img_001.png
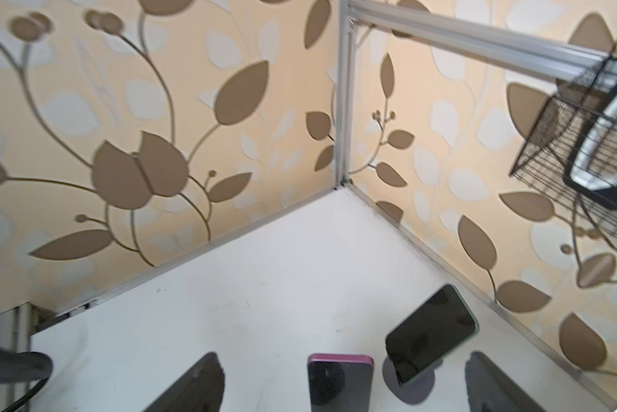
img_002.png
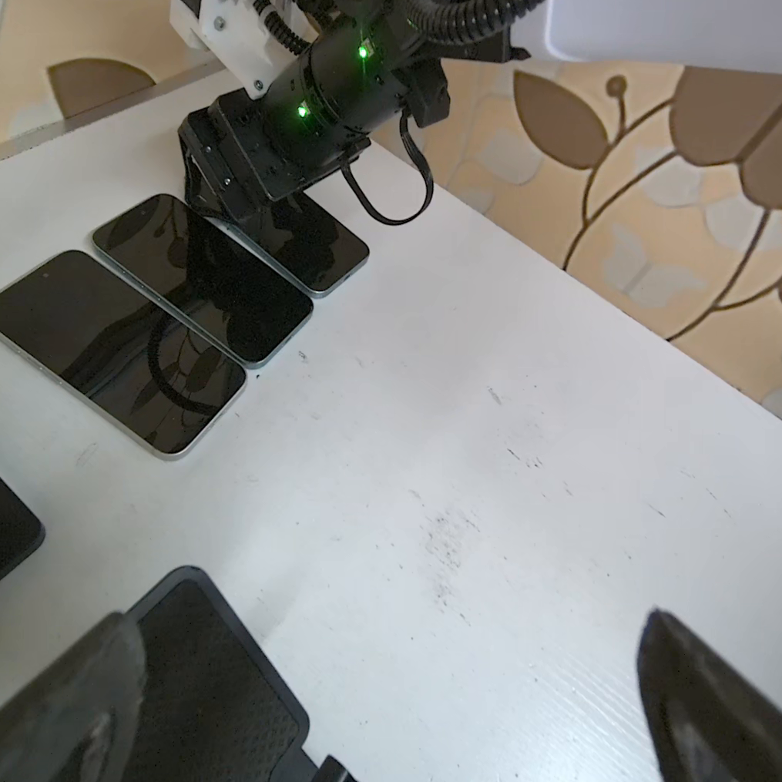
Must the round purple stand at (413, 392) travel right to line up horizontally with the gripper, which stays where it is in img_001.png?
no
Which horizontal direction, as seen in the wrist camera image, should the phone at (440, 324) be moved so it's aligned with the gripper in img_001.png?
left
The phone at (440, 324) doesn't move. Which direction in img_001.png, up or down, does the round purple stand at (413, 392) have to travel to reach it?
up
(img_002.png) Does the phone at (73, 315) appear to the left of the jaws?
yes
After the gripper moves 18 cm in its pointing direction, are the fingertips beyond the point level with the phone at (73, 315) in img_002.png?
no
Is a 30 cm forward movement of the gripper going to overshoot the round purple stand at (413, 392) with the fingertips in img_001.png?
yes
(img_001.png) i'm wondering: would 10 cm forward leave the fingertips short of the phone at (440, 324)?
yes
